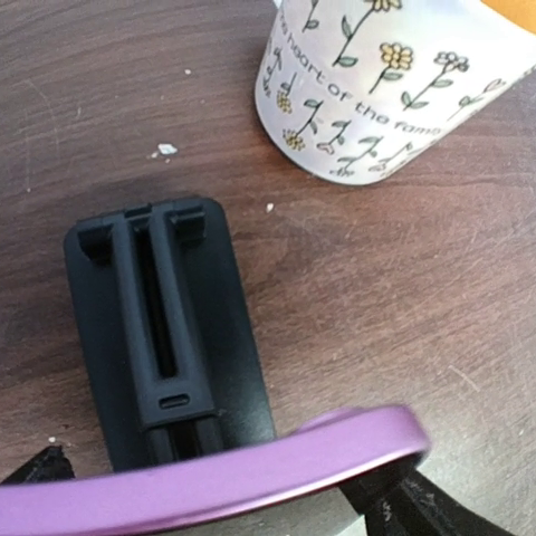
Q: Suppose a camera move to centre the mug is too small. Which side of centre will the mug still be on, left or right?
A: right
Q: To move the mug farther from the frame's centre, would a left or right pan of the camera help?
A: left
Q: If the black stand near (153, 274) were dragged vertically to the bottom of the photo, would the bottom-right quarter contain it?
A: no
